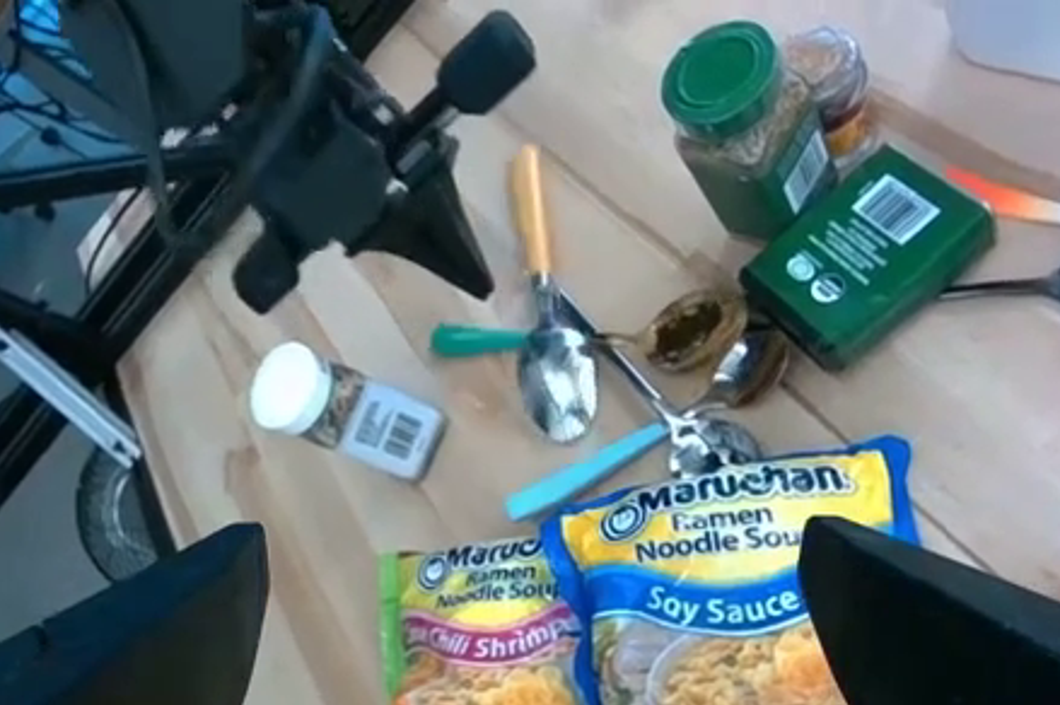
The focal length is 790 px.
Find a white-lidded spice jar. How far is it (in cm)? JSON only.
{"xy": [319, 401], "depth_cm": 37.6}
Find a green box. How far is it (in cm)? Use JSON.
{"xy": [887, 240], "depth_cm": 31.6}
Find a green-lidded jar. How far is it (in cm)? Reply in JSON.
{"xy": [737, 100], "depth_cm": 28.8}
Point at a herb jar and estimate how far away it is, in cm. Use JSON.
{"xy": [824, 51], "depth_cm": 32.8}
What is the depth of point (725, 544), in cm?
29.7
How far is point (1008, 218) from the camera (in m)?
0.323
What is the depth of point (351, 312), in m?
0.531
